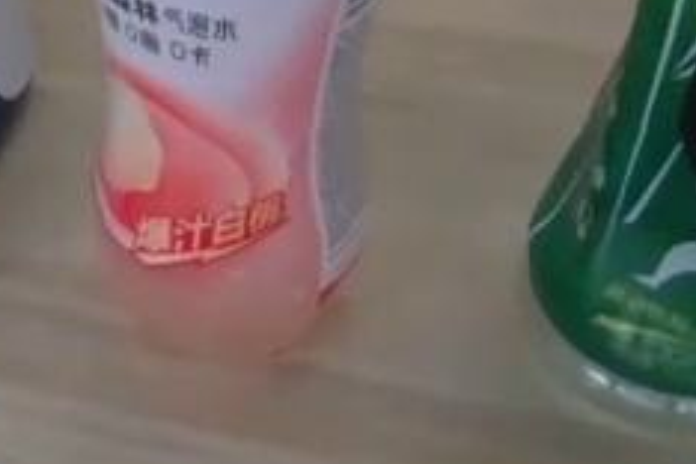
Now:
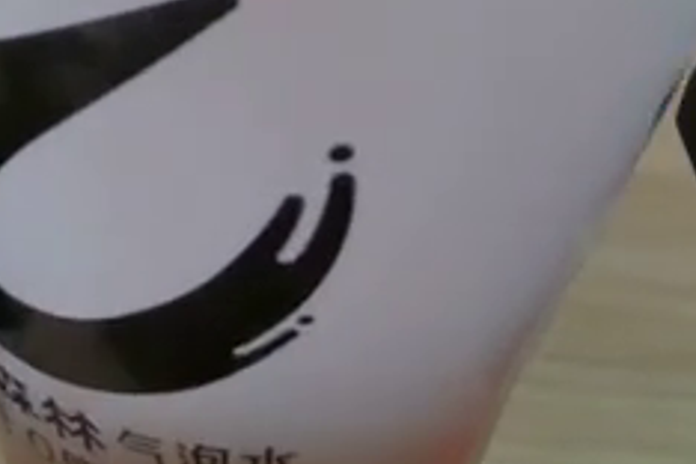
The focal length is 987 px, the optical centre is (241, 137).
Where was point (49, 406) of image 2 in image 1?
[136, 1]
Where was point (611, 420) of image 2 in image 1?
[499, 182]
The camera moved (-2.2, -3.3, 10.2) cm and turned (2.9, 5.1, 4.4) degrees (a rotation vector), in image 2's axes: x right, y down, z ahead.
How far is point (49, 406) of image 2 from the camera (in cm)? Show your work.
Match in image 1: (136, 1)
Lens distortion: small
Without the rotation = (136, 1) rotated by (-2.9, -5.1, -4.4) degrees = (39, 62)
Disparity in y = 62 - 406 = -344 px
Pixels from centre = 62 - 137 = -75 px
Depth = (focal length × move down - pixels from centre × move ahead) / disparity = (987 × (-3.3) - (-75) × 10.2) / (-344) = (-3257.1 - (-765)) / (-344) = -2492.1 / (-344) = 7.2 cm
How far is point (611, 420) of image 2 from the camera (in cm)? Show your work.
Match in image 1: (499, 182)
Lens distortion: small
Without the rotation = (499, 182) rotated by (-2.9, -5.1, -4.4) degrees = (412, 215)
Disparity in y = 215 - 420 = -205 px
Pixels from centre = 215 - 137 = 78 px
Depth = (focal length × move down - pixels from centre × move ahead) / disparity = (987 × (-3.3) - 78 × 10.2) / (-205) = (-3257.1 - 795.6) / (-205) = -4052.7 / (-205) = 19.8 cm
